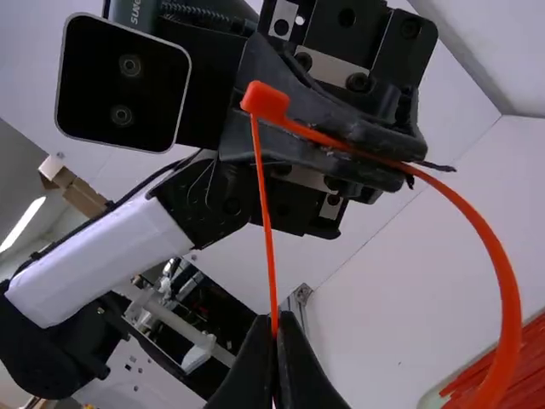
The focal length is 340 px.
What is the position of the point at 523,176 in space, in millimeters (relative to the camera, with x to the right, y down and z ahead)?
(446, -56, 590)

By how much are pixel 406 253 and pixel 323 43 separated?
0.634 meters

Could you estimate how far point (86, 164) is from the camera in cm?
76.7

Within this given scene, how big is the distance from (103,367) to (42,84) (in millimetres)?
661

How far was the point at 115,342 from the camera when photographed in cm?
36.1

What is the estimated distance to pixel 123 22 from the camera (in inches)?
4.64

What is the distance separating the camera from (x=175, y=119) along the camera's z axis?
0.438 feet

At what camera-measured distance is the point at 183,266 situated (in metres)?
1.817

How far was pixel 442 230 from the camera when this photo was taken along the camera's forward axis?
656 millimetres

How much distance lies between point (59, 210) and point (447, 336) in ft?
16.622

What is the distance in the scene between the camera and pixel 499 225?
0.557 metres

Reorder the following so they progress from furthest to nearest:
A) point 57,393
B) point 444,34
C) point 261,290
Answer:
point 261,290 > point 444,34 > point 57,393

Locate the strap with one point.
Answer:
(270, 247)

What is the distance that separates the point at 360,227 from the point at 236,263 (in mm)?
327

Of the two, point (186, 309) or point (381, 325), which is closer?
point (381, 325)

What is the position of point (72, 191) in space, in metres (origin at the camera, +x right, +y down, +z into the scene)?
(-1.682, -0.144, 2.776)

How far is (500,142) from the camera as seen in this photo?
0.699 meters

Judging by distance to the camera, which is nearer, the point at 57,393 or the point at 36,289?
the point at 36,289
